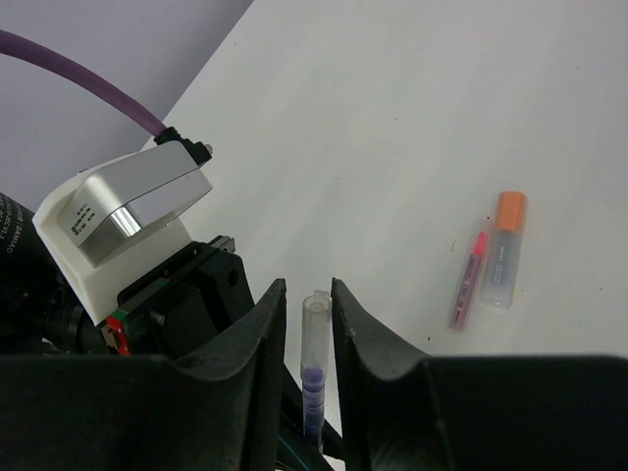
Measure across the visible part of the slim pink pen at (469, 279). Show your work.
Actual size ~ 10.0 cm
Endpoints: (455, 329), (483, 232)
Size in pixels = sqrt((483 - 455)**2 + (329 - 232)**2) = 101 px
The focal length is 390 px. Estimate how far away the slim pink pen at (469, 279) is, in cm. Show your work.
Distance from the camera = focal length * actual size / size in pixels = 390 * 10.0 / 101 = 38.6 cm
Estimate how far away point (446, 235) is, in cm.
39.6
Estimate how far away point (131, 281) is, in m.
0.160
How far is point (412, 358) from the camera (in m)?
0.076
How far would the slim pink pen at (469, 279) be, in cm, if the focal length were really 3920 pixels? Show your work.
Distance from the camera = focal length * actual size / size in pixels = 3920 * 10.0 / 101 = 388.1 cm
